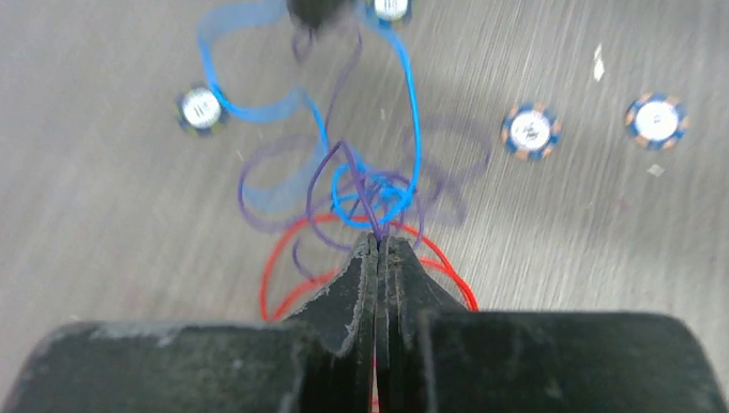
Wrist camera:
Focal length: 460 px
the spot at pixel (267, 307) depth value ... 31.4 centimetres
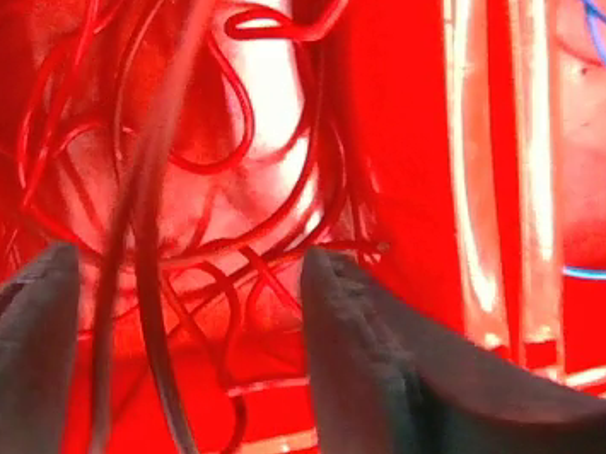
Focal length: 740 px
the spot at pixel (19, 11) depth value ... 18.1 centimetres
